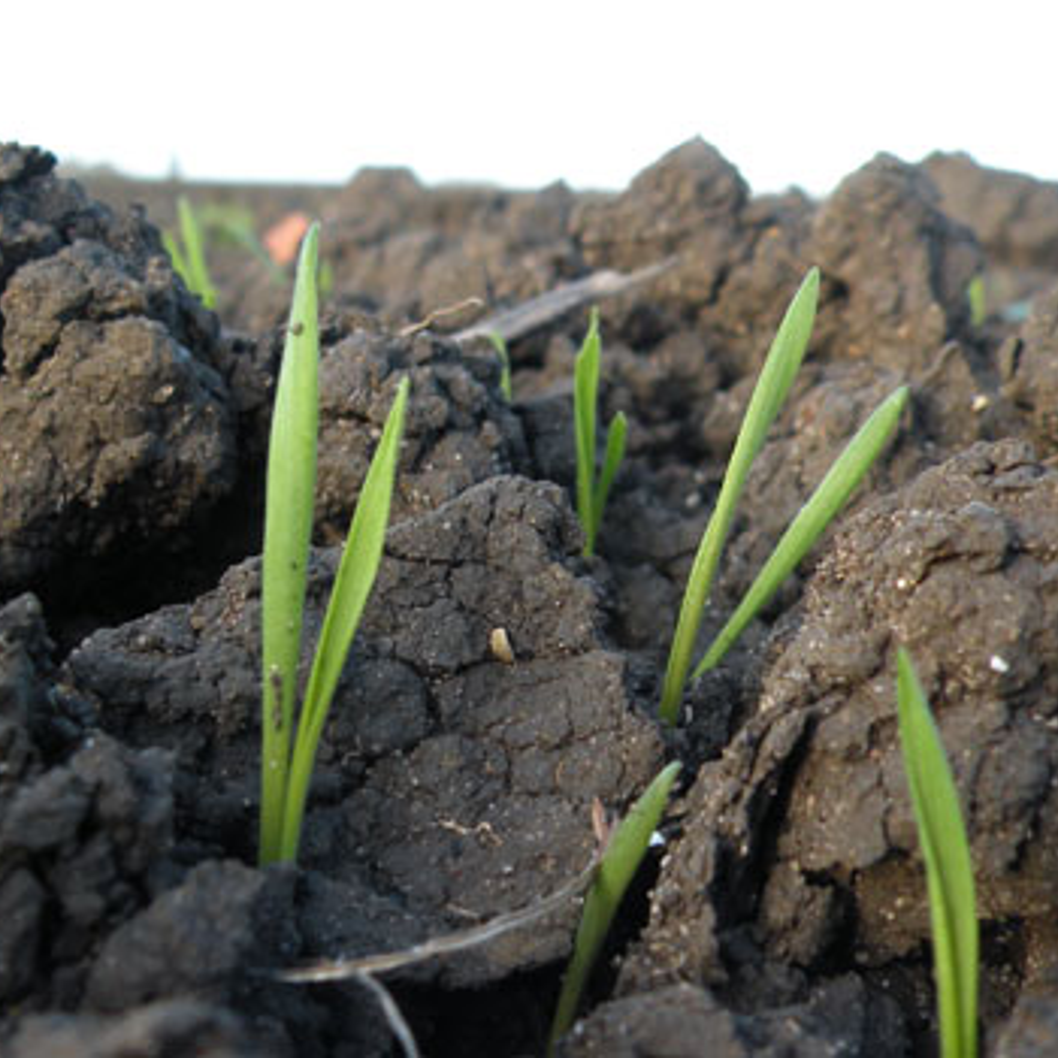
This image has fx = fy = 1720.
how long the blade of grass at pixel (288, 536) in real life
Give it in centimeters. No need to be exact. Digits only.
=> 8
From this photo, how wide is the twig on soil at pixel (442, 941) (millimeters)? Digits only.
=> 2
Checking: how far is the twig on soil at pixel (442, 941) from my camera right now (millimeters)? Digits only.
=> 196
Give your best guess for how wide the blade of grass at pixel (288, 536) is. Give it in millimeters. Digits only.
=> 5
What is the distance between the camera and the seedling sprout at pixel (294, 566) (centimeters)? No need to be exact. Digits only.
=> 21
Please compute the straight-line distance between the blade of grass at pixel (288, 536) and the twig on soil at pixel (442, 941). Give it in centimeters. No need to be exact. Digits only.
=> 5
